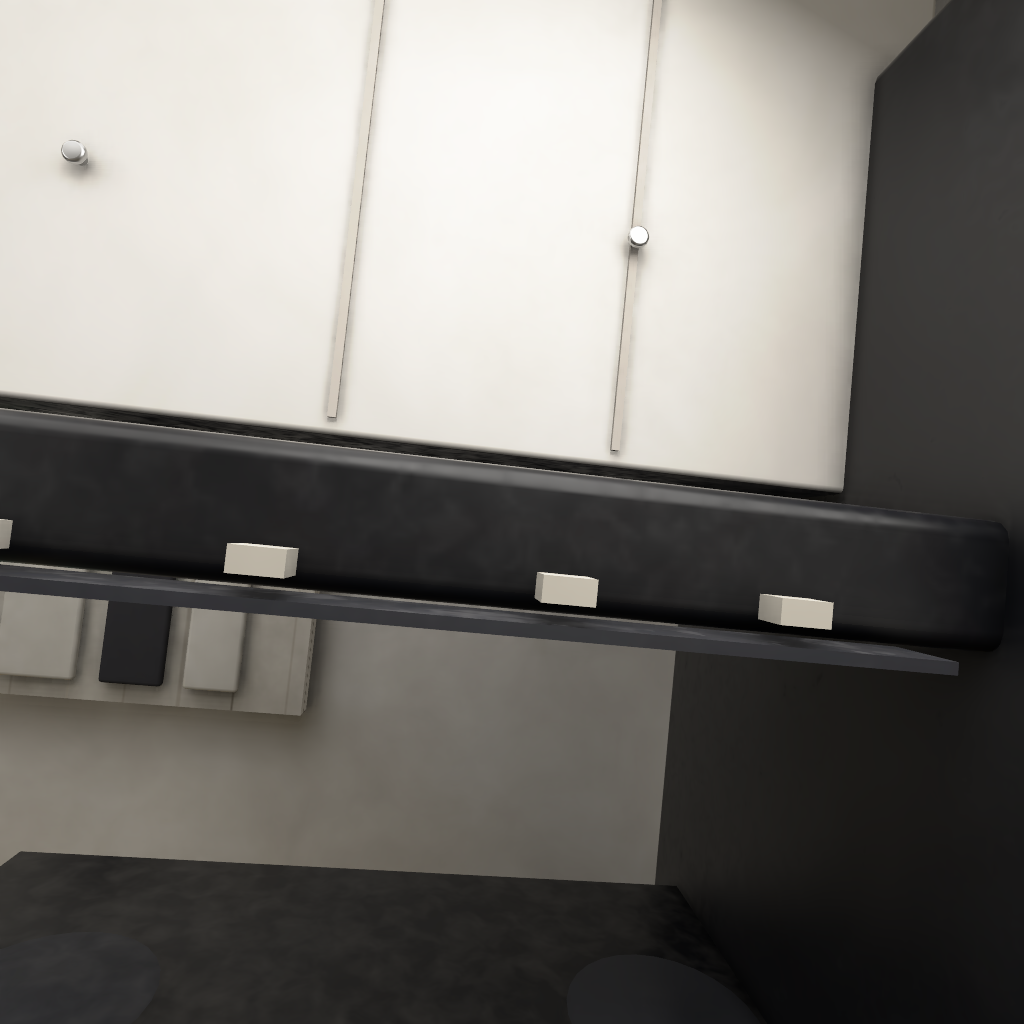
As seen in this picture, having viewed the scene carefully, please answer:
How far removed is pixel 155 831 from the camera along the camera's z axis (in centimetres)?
204.0

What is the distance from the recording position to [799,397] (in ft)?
2.701

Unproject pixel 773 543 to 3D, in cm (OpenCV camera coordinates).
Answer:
(22.2, 2.7, 55.1)

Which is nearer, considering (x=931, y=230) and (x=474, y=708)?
(x=931, y=230)

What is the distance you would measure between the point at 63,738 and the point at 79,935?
4.541 feet

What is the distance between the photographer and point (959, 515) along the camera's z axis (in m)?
0.632

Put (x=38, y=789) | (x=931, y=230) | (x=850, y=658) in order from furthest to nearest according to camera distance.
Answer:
(x=38, y=789) > (x=931, y=230) > (x=850, y=658)

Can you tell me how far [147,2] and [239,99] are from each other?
152 millimetres

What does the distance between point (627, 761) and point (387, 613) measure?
1.971 metres

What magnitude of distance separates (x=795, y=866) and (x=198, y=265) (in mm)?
1048

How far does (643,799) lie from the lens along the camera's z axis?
219.8 cm

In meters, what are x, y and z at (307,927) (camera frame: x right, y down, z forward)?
(-0.306, 0.622, 0.972)

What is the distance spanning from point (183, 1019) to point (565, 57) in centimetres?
125.7

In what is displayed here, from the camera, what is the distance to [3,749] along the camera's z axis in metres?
2.005

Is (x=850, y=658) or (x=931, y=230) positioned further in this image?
(x=931, y=230)

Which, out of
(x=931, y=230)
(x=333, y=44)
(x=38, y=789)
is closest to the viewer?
(x=931, y=230)

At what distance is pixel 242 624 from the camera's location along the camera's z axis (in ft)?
6.445

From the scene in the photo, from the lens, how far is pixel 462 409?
78.0 cm

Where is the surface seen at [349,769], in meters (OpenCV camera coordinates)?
(-0.527, 0.835, 2.106)

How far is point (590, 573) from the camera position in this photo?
1.754 ft

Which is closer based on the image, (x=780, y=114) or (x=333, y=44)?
(x=333, y=44)

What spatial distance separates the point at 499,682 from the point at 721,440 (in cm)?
153.5

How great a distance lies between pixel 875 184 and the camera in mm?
825
